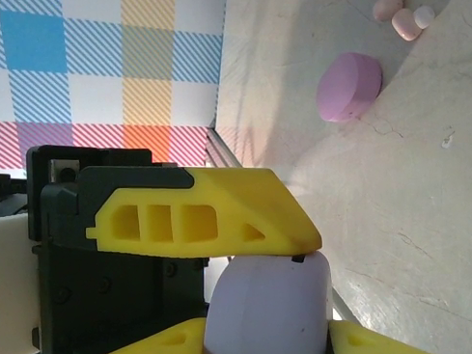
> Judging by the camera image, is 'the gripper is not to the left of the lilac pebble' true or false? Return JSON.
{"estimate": "false"}
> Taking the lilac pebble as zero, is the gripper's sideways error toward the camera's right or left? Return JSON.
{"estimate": "left"}
